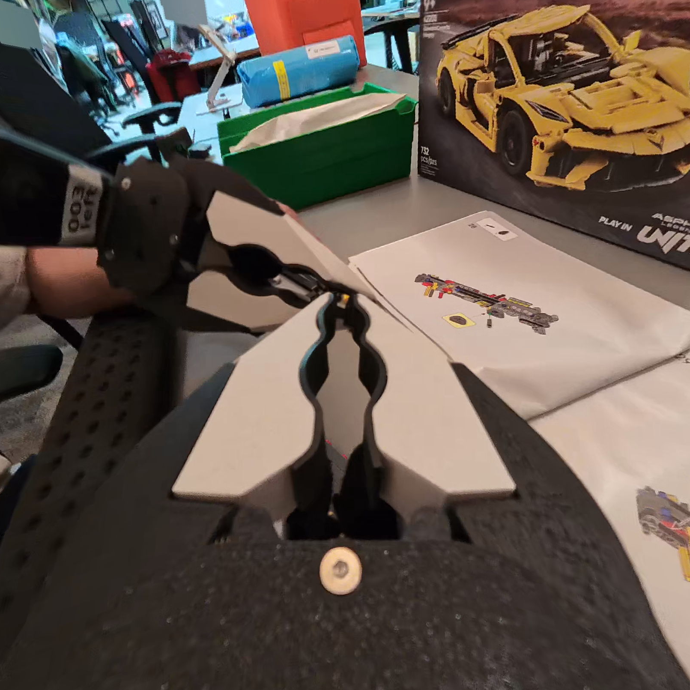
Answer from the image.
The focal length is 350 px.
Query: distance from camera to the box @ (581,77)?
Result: Somewhere near 30.1 centimeters.
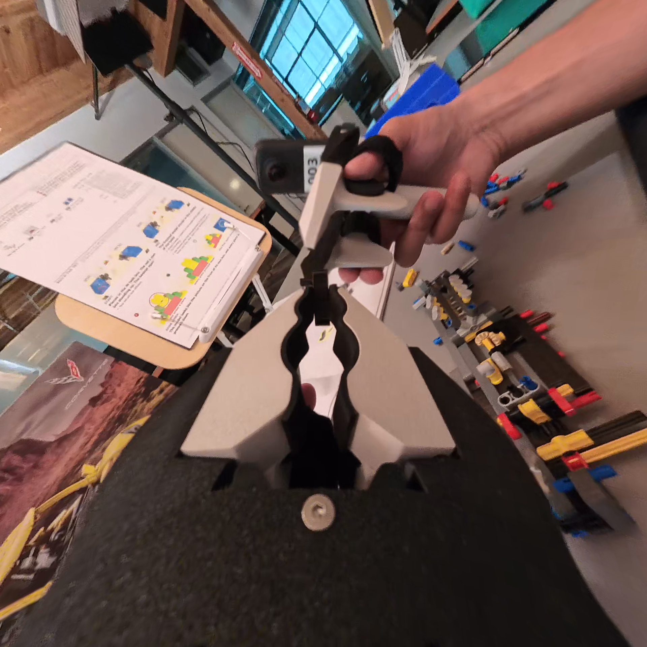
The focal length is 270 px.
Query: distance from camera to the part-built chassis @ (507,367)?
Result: Somewhere near 18.2 centimeters.
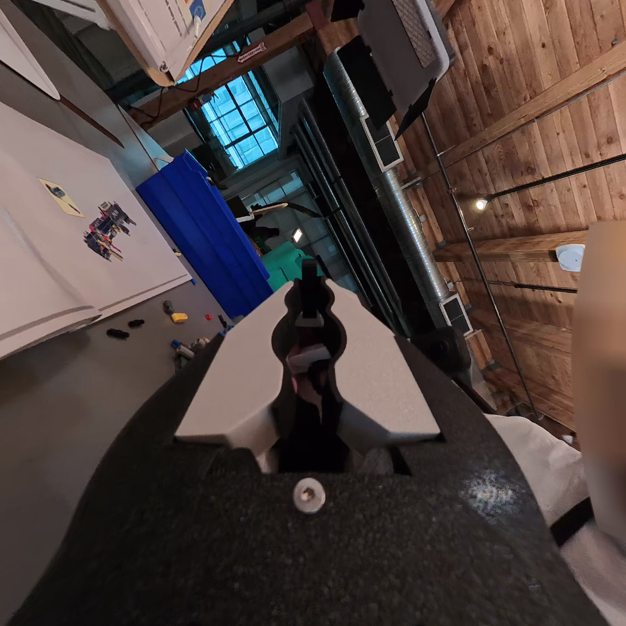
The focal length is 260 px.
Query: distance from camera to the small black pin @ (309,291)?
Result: Somewhere near 13.8 centimeters.
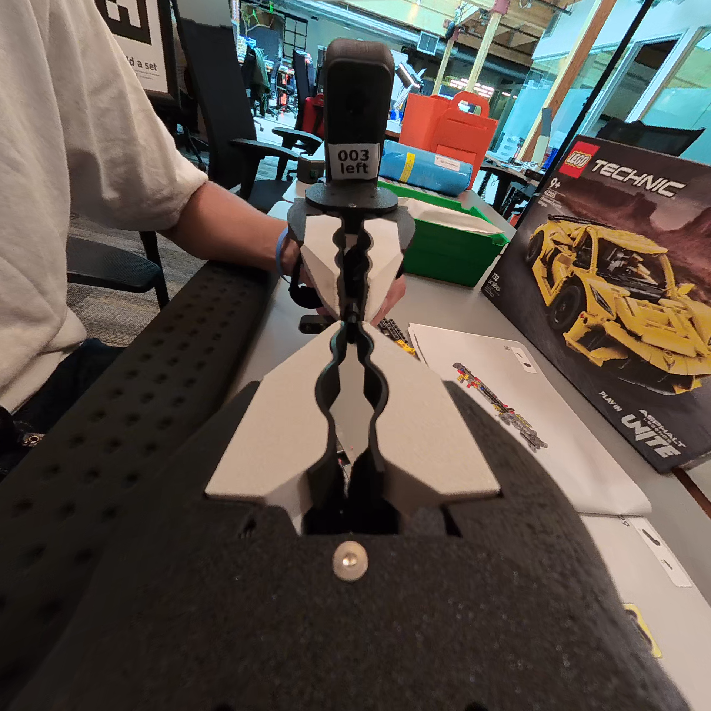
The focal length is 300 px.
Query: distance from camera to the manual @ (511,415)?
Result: Somewhere near 34.0 centimeters.
